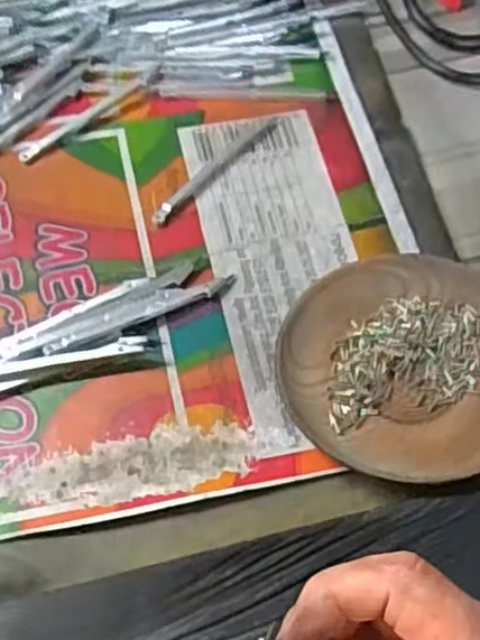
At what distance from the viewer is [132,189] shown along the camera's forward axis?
41.6 cm

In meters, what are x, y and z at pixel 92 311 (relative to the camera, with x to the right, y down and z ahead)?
(-0.068, -0.001, 0.363)

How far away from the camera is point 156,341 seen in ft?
1.164

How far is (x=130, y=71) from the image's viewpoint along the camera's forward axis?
0.459 meters

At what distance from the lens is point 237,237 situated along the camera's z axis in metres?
0.394

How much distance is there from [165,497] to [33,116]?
0.776ft

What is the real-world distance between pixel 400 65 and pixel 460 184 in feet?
0.319

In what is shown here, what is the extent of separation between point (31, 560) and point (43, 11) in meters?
0.316

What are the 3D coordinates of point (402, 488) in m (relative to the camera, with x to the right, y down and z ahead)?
(0.067, 0.069, 0.298)

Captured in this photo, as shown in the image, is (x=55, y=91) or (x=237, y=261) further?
(x=55, y=91)

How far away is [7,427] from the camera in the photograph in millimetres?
331

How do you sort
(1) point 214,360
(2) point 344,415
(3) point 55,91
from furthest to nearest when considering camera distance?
(3) point 55,91 > (1) point 214,360 > (2) point 344,415

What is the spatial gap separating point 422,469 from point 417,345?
0.214ft

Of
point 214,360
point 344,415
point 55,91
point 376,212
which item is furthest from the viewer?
point 55,91

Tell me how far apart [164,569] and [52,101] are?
276 millimetres

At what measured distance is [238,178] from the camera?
0.417 metres

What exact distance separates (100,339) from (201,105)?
0.535ft

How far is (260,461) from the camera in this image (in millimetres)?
315

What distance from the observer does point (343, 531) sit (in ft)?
0.937

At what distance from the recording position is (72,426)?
0.331 metres

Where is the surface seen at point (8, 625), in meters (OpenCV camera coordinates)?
(-0.088, 0.115, 0.271)

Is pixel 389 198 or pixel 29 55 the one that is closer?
pixel 389 198

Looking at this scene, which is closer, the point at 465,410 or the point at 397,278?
the point at 465,410
